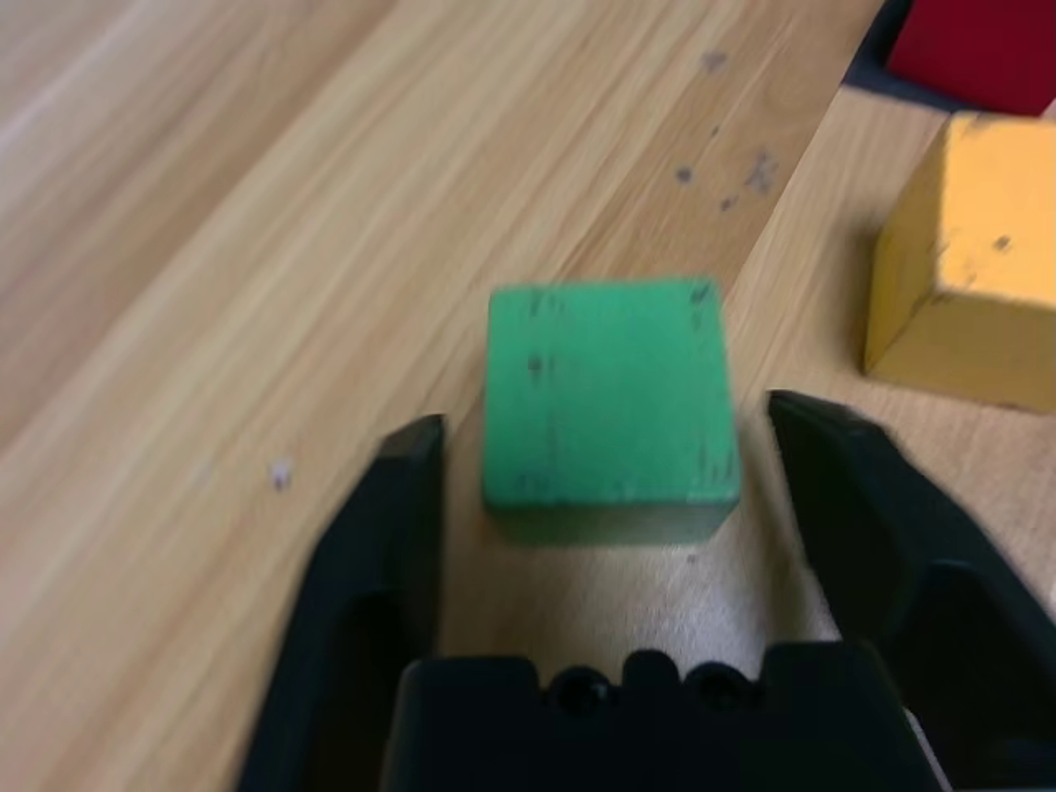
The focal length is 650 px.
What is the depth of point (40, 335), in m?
0.177
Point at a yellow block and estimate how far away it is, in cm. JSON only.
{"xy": [962, 312], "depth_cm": 12.2}
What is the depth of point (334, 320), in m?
0.171
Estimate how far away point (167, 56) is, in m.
0.219
